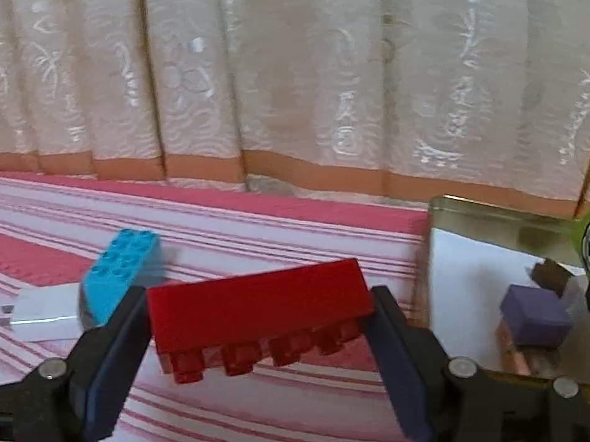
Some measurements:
Input: Give me the width of the long red plastic building brick at pixel x=238, y=321, please.
Output: Just about 0.9 inches.
Input: Which is nearer in depth, the small purple block or the blue brick at pixel x=131, y=259?
Output: Should be the small purple block.
Input: How far into the scene is the long red plastic building brick at pixel x=238, y=321, counting from the camera?
Output: Around 3.8 inches.
